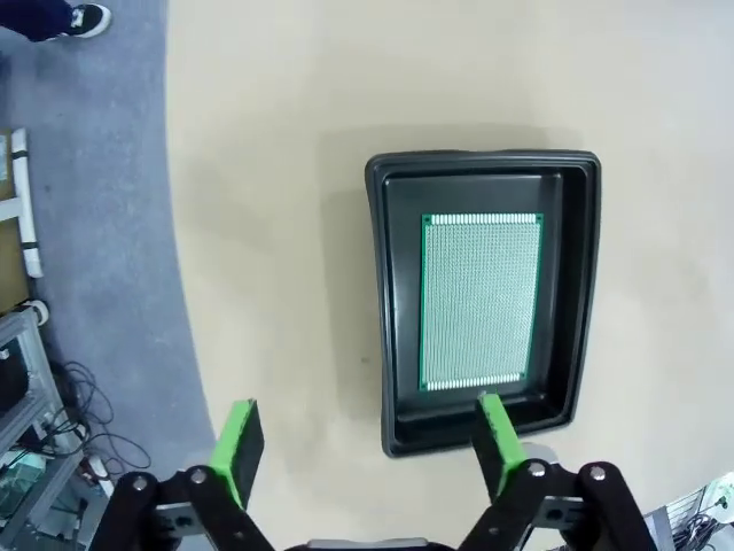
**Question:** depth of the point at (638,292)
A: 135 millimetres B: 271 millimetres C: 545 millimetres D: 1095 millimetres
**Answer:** B

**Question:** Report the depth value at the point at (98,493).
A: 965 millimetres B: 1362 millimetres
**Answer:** B

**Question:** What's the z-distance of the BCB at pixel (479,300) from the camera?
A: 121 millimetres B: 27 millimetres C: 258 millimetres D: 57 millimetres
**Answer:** C

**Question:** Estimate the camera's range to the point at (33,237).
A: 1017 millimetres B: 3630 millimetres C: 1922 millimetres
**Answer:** A

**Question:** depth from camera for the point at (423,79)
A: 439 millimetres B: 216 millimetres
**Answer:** B

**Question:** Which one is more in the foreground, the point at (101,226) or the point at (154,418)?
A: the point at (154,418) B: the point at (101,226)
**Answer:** B

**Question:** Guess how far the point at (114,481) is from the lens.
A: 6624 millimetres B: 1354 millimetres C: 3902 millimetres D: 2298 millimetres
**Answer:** B

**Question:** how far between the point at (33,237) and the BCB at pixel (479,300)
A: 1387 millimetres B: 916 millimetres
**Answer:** A

